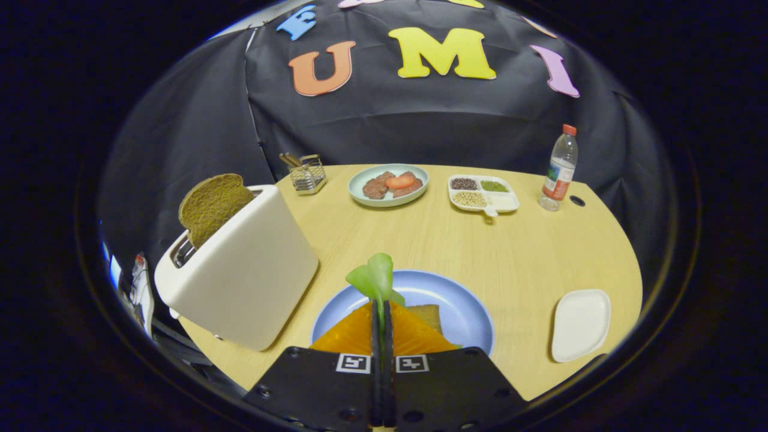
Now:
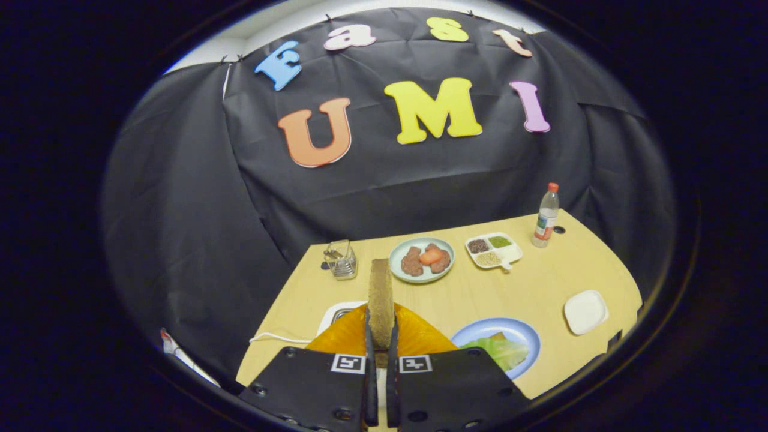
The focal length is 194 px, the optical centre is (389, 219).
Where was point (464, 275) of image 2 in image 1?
[431, 210]
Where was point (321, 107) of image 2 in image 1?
[328, 48]
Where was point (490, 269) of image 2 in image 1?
[469, 212]
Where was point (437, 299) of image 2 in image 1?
[383, 228]
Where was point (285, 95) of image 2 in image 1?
[299, 43]
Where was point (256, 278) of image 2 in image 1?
hidden
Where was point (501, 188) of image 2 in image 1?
[515, 140]
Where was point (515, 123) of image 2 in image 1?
[536, 77]
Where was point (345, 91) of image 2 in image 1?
[353, 36]
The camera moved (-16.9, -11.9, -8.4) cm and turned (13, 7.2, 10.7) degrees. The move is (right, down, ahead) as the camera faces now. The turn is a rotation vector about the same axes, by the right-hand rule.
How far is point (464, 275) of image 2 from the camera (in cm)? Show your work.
In image 1: (431, 210)
Lens distortion: too large to triangulate
Depth by eye ≈ 48.6 cm
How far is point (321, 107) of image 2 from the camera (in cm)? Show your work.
In image 1: (328, 48)
Lens distortion: too large to triangulate
Depth by eye ≈ 62.5 cm
